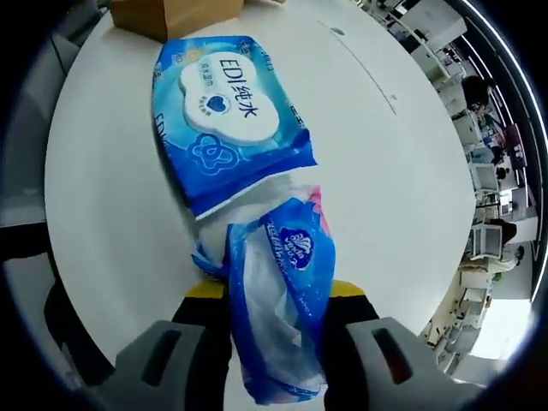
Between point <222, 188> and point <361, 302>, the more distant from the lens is point <222, 188>.
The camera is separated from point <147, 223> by 12.7 centimeters.
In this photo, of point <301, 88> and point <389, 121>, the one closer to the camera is point <301, 88>.
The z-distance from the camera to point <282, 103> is 13.5 centimeters.
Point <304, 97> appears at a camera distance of 18.7 centimeters.
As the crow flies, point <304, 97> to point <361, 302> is 21.0 centimeters.
